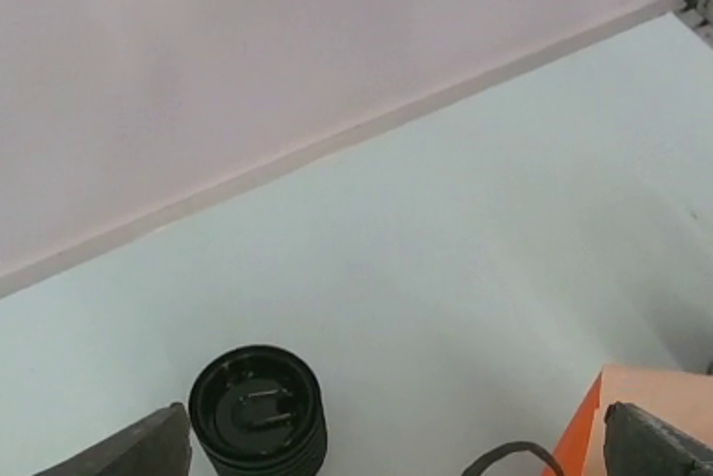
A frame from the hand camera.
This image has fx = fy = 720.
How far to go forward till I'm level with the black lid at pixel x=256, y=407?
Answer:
20.3 cm
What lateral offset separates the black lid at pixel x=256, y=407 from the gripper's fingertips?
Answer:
10.1 cm to the left
